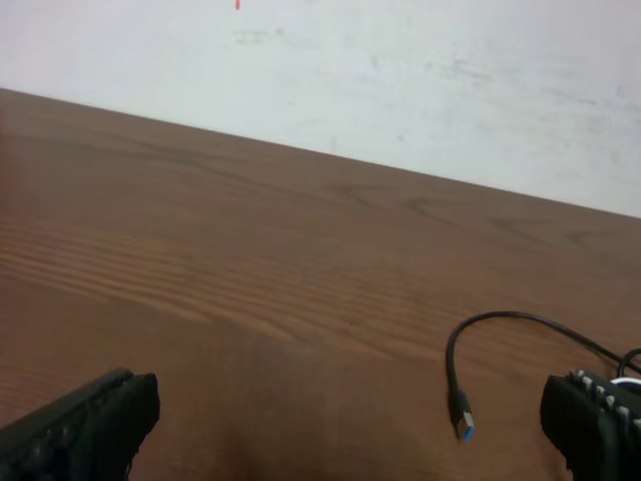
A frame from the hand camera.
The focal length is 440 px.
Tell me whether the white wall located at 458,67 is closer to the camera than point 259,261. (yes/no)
no
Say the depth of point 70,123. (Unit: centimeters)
57.4 centimeters
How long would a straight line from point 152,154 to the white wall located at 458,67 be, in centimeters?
38.6 centimeters
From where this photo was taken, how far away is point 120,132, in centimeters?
57.3 centimeters
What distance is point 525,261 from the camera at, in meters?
0.449 meters
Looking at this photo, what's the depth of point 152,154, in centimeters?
53.5 centimeters
